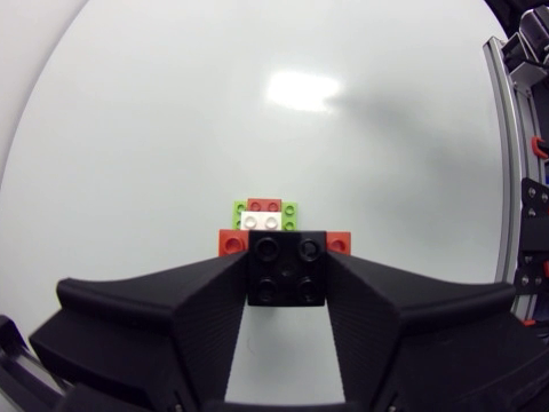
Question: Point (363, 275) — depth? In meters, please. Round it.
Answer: Depth: 0.07 meters.

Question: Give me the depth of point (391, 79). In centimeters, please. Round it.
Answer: Maybe 29 centimeters.

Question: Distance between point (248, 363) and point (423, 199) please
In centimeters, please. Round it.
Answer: ~28 centimeters

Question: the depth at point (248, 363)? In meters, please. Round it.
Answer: Roughly 0.26 meters from the viewpoint.

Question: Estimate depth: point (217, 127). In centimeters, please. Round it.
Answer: 29 centimeters.

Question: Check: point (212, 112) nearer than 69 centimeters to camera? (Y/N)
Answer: Y

